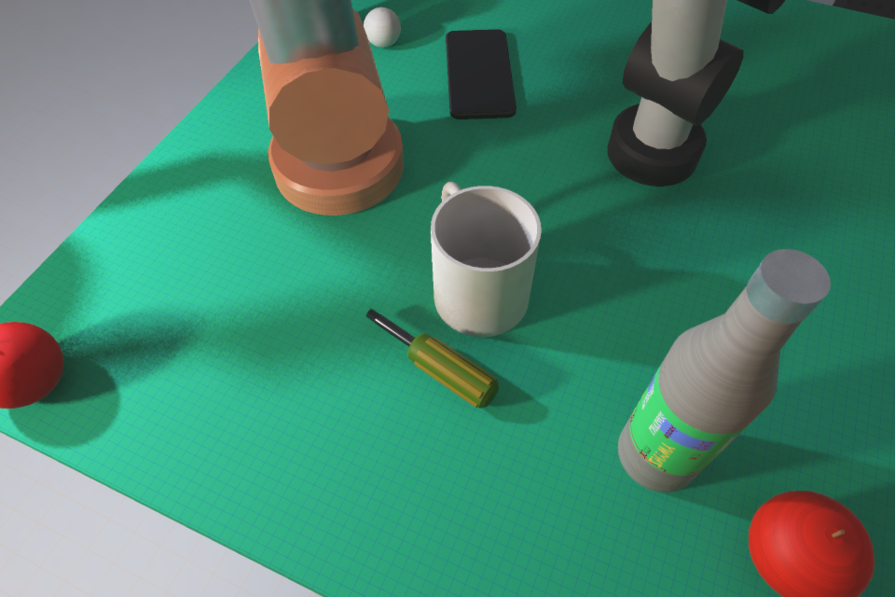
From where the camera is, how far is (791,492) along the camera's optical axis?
41.6 centimetres

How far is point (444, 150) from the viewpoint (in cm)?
65.7

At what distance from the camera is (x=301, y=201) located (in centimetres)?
59.8

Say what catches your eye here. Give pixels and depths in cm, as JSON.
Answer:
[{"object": "bottle", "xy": [720, 375], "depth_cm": 33.5}, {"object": "phone", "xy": [479, 75], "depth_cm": 71.0}]

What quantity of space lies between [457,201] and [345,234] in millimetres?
141

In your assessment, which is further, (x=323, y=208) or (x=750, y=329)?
(x=323, y=208)

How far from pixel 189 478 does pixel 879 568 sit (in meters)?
0.49

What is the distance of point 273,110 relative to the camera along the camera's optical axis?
504mm

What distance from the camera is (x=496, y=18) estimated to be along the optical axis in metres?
0.78

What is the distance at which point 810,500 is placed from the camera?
402 mm

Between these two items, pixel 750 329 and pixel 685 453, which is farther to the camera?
pixel 685 453

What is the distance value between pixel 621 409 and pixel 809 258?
23.5cm

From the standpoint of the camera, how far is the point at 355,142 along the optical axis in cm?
55.1

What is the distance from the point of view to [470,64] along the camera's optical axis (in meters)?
0.72

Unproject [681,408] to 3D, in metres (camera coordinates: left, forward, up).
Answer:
(-0.134, 0.365, -0.063)

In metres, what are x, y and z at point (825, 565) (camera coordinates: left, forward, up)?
(-0.224, 0.378, -0.159)

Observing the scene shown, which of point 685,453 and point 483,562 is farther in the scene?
point 483,562

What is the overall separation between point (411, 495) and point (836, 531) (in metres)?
0.27
